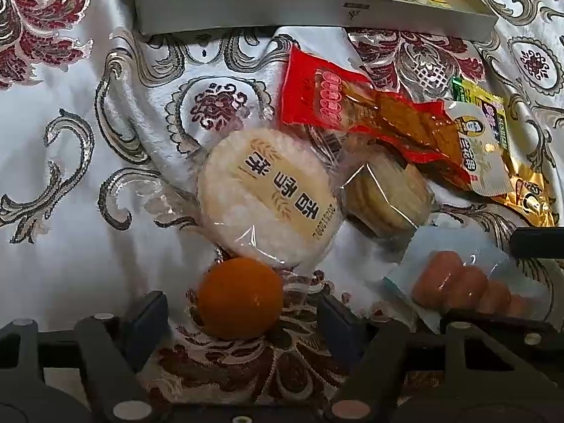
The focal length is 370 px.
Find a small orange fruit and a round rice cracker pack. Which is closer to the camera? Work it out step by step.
Small orange fruit: at (240, 298), depth ≈ 14.4 cm
Round rice cracker pack: at (267, 198), depth ≈ 17.1 cm
Comparison: 14.4 < 17.1
Closer to the camera: small orange fruit
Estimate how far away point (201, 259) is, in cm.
17.3
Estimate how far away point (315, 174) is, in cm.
18.9
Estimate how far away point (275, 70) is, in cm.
22.2
